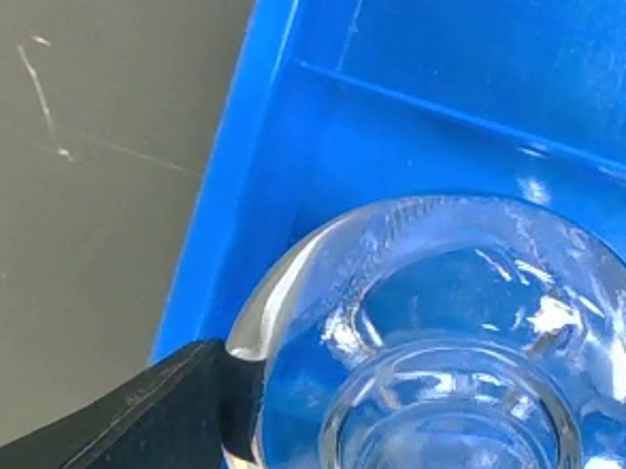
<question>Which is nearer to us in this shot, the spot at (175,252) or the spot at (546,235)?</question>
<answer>spot at (546,235)</answer>
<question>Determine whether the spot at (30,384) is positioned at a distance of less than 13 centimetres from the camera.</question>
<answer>no</answer>
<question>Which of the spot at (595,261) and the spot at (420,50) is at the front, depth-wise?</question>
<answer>spot at (595,261)</answer>
